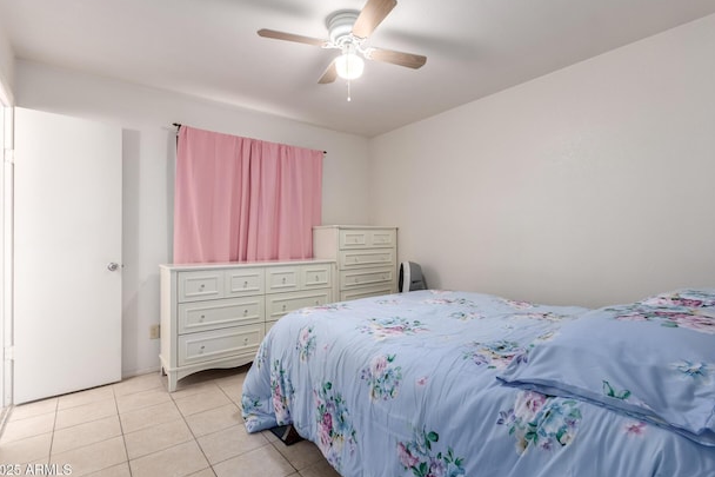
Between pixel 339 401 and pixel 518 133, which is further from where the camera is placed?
pixel 518 133

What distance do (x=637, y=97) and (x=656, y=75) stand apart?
0.46 ft

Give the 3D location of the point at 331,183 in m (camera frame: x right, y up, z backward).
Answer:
(-0.31, 0.65, -4.09)

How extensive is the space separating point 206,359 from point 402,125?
9.95ft

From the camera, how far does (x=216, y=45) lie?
7.59ft

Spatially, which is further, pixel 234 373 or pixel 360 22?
pixel 234 373

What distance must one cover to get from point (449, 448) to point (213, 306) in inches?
88.3

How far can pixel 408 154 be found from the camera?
3888mm

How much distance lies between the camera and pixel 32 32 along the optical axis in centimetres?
221

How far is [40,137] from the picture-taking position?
250 cm

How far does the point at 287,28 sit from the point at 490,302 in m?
2.17

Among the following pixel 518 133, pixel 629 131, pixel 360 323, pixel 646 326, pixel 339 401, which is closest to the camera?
pixel 646 326

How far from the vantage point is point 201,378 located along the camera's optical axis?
2.90 m

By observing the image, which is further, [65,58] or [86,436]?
[65,58]

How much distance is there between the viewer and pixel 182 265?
2828 millimetres

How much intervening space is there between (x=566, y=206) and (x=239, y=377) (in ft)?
9.63

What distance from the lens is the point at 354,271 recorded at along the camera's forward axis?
3616 millimetres

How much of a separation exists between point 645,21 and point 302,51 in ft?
6.86

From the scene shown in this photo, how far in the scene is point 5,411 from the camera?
2.30m

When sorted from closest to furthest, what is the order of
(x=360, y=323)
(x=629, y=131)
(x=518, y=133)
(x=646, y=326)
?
1. (x=646, y=326)
2. (x=360, y=323)
3. (x=629, y=131)
4. (x=518, y=133)

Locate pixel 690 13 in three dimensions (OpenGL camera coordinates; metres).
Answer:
(1.90, 1.28, -1.95)

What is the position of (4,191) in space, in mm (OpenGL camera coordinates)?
(-2370, 315, -2389)

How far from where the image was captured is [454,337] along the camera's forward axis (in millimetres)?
1518
